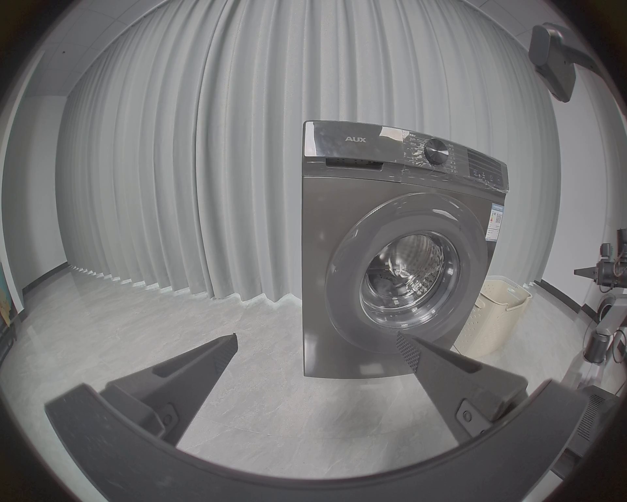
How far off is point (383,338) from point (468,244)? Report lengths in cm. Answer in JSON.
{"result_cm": 37.9}
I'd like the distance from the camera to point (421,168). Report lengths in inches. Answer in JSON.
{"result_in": 12.1}
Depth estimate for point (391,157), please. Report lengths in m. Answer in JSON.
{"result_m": 0.304}
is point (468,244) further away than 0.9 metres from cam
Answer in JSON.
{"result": false}
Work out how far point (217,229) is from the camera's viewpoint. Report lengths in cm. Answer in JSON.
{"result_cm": 92.7}
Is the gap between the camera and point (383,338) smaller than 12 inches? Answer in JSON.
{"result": false}
